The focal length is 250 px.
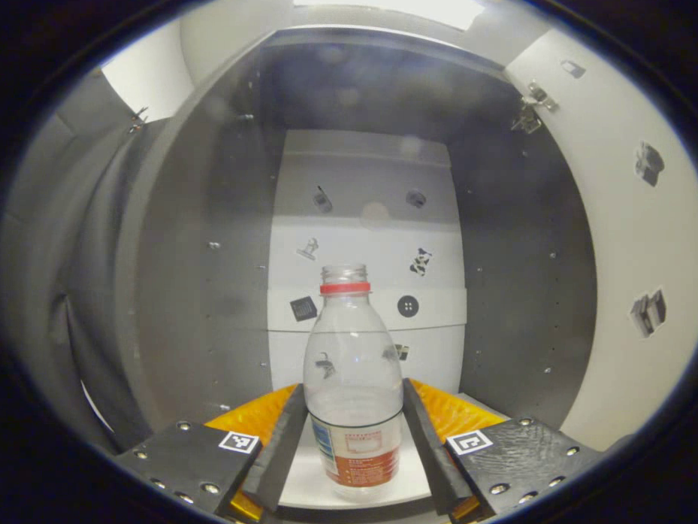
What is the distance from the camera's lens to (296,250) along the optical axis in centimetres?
41.3

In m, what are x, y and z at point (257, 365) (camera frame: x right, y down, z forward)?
(-0.131, 0.167, 0.295)

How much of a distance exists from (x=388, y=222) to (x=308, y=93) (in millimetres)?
316

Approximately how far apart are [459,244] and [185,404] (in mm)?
496

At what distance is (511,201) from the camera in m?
0.29

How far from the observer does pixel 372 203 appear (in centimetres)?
44.5

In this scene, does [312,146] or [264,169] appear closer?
[264,169]

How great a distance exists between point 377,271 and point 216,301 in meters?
0.28

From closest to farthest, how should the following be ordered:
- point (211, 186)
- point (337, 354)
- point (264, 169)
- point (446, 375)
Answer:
point (337, 354)
point (211, 186)
point (264, 169)
point (446, 375)

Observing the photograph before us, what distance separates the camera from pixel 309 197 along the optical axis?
0.44 metres

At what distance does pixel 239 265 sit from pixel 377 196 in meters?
0.30

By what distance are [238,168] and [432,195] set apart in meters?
0.38

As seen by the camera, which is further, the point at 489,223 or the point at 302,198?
the point at 302,198

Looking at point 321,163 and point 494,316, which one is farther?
point 321,163

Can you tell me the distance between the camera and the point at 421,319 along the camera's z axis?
0.41 m

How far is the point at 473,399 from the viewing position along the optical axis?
332mm

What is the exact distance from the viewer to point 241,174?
0.23 meters

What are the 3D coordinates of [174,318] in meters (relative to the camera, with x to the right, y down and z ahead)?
(-0.113, 0.041, 0.122)

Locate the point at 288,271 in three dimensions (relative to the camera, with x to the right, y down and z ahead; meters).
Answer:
(-0.105, 0.019, 0.404)

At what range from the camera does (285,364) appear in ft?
1.22

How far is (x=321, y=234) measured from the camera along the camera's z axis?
423mm

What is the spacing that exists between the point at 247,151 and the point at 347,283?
23.4 centimetres

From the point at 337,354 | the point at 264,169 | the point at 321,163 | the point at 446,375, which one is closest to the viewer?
the point at 337,354
